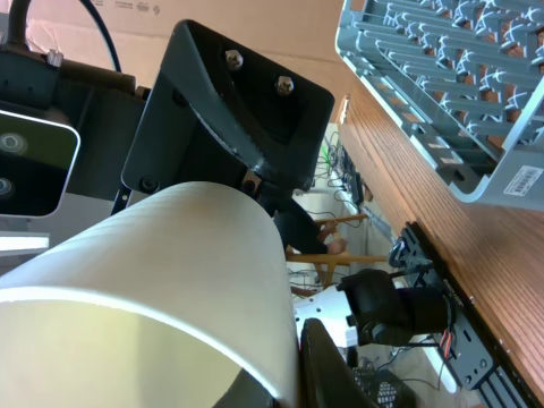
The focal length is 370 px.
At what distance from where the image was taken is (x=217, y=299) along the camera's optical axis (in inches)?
2.55

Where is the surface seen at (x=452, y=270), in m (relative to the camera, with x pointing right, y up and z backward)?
(0.255, -0.094, -0.503)

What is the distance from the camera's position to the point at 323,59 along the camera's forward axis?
2.812 feet

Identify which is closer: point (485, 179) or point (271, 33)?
point (485, 179)

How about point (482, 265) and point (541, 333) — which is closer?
point (541, 333)

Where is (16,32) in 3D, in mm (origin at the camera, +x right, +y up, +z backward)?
(-106, 71, -158)

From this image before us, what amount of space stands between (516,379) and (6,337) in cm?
47.8

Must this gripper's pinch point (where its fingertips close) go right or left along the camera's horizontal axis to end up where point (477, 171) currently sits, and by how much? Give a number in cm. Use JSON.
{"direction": "right", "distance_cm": 21.9}

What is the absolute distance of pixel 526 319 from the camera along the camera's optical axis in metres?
0.385

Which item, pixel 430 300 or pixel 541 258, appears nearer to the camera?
pixel 541 258

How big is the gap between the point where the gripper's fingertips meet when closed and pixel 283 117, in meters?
0.074

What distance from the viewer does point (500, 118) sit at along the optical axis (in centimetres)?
40.5

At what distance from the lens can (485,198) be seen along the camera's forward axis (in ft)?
1.094

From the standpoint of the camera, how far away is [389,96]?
20.47 inches

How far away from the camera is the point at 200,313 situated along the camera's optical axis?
60 mm

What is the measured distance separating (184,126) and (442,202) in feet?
1.557

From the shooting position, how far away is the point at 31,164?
0.147m

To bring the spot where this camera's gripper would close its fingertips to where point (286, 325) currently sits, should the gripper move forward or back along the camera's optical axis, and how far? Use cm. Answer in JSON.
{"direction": "back", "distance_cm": 2.0}

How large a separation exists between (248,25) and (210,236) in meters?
0.827

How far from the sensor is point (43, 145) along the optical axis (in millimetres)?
146

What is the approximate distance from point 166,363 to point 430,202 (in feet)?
1.729

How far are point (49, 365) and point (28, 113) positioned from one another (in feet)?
0.302

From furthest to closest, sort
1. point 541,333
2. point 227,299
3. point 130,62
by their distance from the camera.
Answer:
point 130,62, point 541,333, point 227,299

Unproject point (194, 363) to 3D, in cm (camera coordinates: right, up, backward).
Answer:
(-2.4, -4.9, -11.5)

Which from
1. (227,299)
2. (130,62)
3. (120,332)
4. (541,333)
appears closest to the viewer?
(227,299)

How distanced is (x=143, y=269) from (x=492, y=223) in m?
0.475

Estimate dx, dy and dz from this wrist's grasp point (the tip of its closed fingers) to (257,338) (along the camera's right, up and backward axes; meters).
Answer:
(-0.008, 0.012, 0.032)
